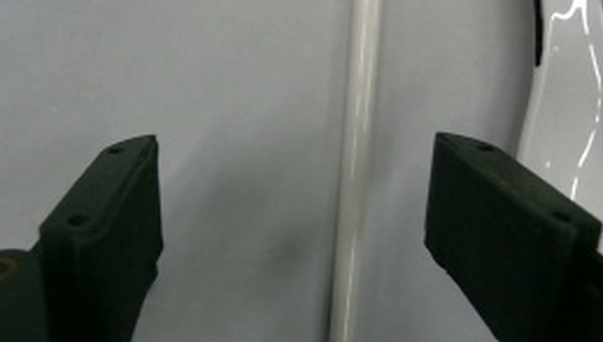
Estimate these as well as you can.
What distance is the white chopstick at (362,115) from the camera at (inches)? The white chopstick at (362,115) sits about 5.0 in away.
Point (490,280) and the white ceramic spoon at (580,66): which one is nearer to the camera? Going with point (490,280).
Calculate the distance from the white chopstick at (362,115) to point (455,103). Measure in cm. Somewhere around 2.3 cm.
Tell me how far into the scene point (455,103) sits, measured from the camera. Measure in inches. About 5.0 in from the camera.
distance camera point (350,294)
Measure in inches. Roughly 5.1 in.
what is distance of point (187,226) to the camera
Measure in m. Depth: 0.124 m.
